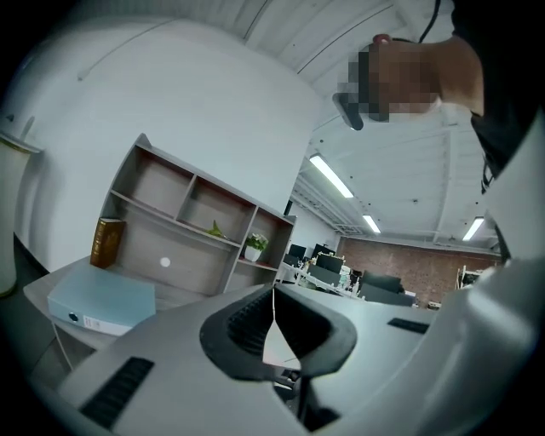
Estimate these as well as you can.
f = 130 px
The image puts the small potted plant at (x=253, y=245) at a depth of 2 feet.
Given pixel (x=346, y=211) and pixel (x=260, y=283), the farther one from the lens is pixel (x=346, y=211).
Pixel (x=242, y=283) has a depth from the camera of 2 feet.
Of pixel (x=261, y=261) and pixel (x=330, y=190), the more remote from the camera is pixel (x=330, y=190).
distance from the small potted plant at (x=253, y=245) to pixel (x=242, y=283) is roughly 1 foot
From the viewpoint, pixel (x=305, y=188) is farther than pixel (x=335, y=160) by approximately 4 feet.
Taking depth into account, pixel (x=330, y=190) and pixel (x=305, y=188) are 2 feet apart.
